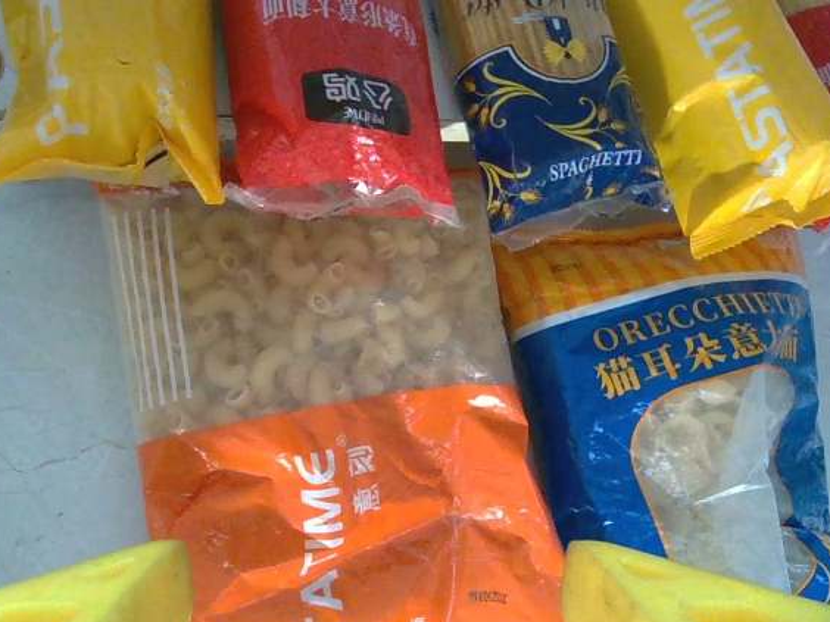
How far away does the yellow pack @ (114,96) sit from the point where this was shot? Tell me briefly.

The depth is 17.1 cm.

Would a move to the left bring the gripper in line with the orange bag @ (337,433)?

yes

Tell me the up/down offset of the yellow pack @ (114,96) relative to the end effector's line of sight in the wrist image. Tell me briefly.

Estimate: 6.7 cm up.

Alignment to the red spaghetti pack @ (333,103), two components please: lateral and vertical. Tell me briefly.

Translate 1.3 cm left and 6.4 cm up.

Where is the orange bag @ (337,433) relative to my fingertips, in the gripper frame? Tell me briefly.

It's 1.4 cm left, 5.3 cm down and 12.0 cm forward.

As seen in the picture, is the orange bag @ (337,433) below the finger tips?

No.

